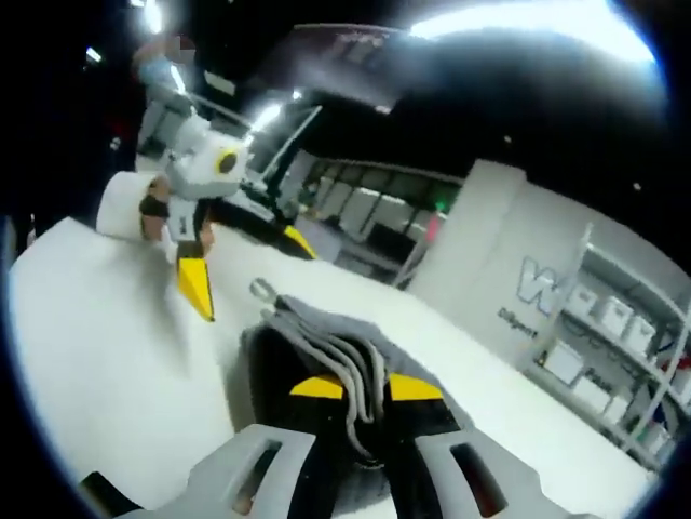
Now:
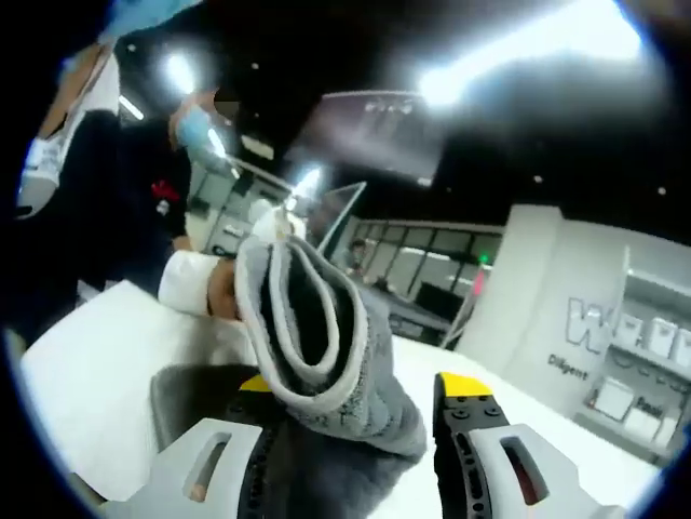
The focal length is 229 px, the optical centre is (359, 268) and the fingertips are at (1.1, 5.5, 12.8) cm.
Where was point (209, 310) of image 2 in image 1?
[143, 232]
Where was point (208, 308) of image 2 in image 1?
[142, 230]
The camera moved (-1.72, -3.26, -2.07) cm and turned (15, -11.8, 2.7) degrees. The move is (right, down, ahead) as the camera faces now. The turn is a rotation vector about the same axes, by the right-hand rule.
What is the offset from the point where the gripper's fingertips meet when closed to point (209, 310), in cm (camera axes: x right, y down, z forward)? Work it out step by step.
In image 1: (143, 232)
Lens distortion: too large to triangulate
Estimated depth ≈ 25.9 cm
Right of the camera ≈ -20.3 cm
Down from the camera ≈ 5.8 cm
Offset = (right, down, depth) − fingertips = (-20.3, 5.8, 25.9) − (1.1, 5.5, 12.8) = (-21.4, 0.3, 13.1) cm
Would the fingertips close on that exact spot? no
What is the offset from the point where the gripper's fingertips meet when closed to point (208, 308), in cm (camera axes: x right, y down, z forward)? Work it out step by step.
In image 1: (142, 230)
Lens distortion: too large to triangulate
Estimated depth ≈ 25.8 cm
Right of the camera ≈ -20.3 cm
Down from the camera ≈ 5.5 cm
Offset = (right, down, depth) − fingertips = (-20.3, 5.5, 25.8) − (1.1, 5.5, 12.8) = (-21.4, 0.0, 13.0) cm
Would the fingertips close on that exact spot? no
